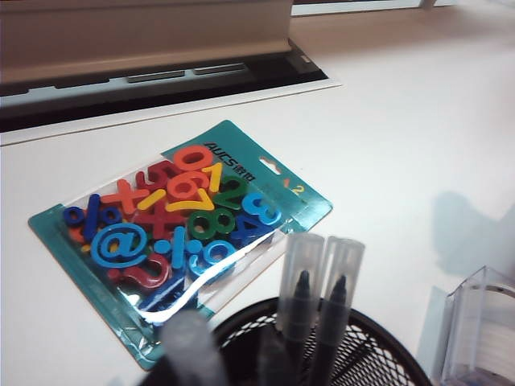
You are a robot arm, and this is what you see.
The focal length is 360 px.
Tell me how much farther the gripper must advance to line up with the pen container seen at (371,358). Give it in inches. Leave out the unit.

1.1

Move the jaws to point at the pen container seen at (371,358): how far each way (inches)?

1.9 to the right; 1.7 down

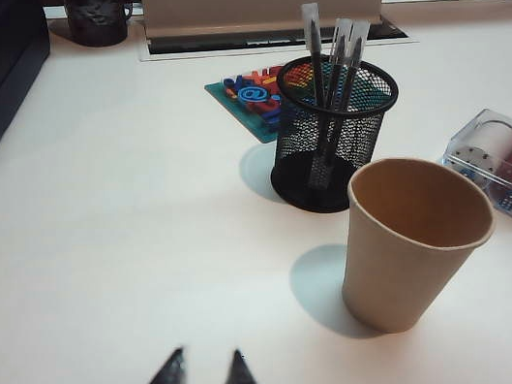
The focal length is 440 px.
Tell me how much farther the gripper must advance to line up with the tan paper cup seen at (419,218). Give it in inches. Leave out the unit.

7.0

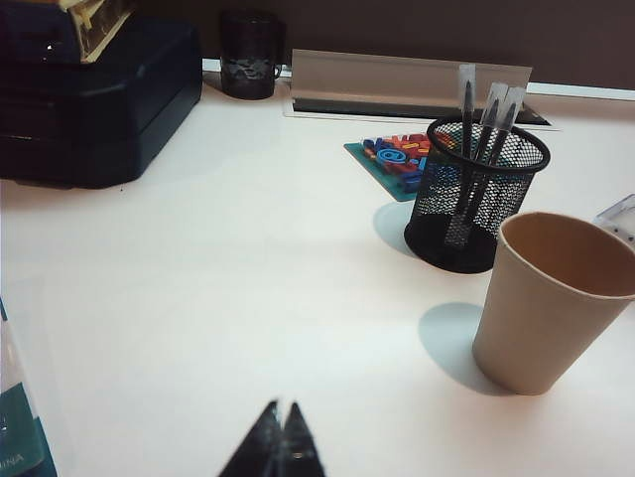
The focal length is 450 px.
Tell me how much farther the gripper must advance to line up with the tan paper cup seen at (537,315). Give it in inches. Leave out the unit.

4.9

